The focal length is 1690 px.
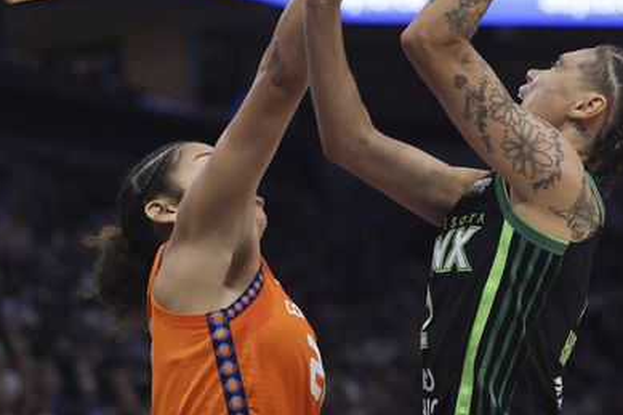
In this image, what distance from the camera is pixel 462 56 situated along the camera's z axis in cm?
355

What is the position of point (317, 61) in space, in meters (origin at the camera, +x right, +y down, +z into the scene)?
(0.01, -0.31, 3.62)

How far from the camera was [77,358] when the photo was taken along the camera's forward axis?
16432 mm

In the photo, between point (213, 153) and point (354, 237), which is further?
point (354, 237)

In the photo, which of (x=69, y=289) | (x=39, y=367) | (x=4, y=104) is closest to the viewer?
(x=39, y=367)

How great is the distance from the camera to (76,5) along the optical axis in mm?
27226

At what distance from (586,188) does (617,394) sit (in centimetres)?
1819

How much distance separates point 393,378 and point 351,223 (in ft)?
17.5

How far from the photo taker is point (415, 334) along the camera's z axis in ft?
72.3

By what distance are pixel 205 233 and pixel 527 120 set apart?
2.48ft

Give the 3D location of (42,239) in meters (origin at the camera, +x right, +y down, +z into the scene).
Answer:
(-3.14, 0.37, 19.89)

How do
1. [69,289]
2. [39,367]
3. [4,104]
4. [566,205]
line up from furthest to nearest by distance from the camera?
[4,104], [69,289], [39,367], [566,205]

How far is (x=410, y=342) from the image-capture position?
70.8ft

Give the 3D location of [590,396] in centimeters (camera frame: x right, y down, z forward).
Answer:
(351, 238, 2119)

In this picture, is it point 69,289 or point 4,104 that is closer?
point 69,289

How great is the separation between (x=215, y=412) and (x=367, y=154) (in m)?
0.68

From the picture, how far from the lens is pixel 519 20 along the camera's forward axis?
984 inches

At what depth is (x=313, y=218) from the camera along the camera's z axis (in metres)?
25.5

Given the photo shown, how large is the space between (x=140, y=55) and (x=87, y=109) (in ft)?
15.5

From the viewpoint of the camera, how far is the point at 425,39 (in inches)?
140

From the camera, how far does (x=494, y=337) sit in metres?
3.53

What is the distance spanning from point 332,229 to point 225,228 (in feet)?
70.3

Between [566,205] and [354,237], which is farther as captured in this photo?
[354,237]
